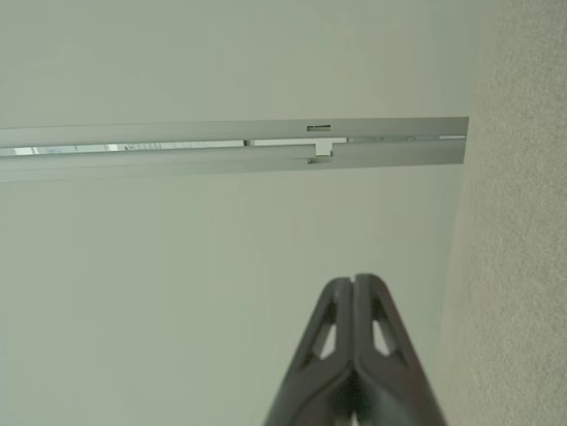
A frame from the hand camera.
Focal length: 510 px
**Which of these is closer to the viewer: the surface at <552, 416> or the surface at <253, 155>?**
The surface at <552, 416>

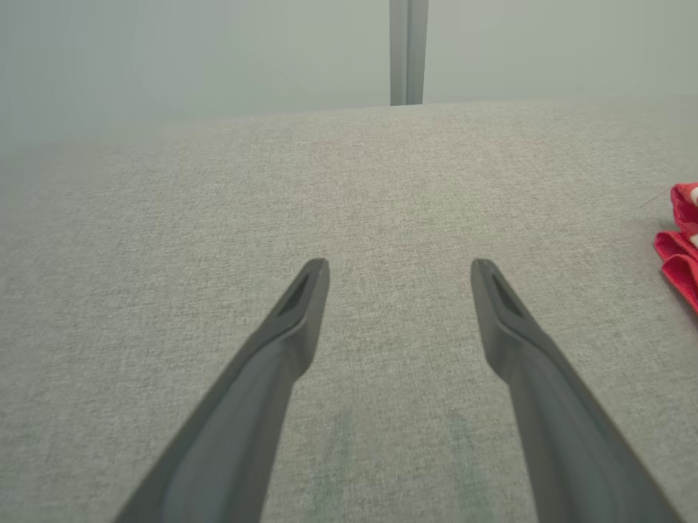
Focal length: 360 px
**Which of these is closer to the viewer: the surface at <445, 271> or the surface at <12, 168>?**
The surface at <445, 271>

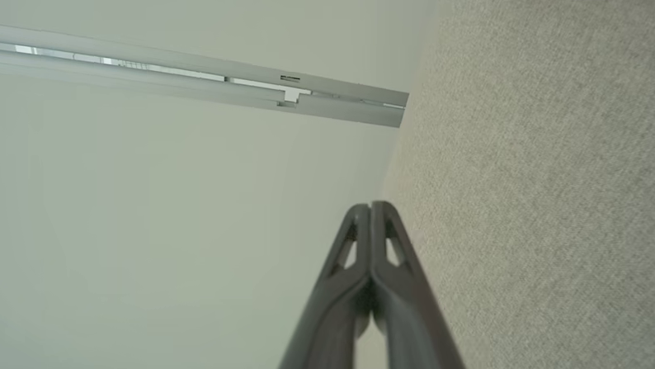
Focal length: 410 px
**Which of these is closer to the viewer: the surface at <611, 215> or the surface at <525, 72>?**
The surface at <611, 215>

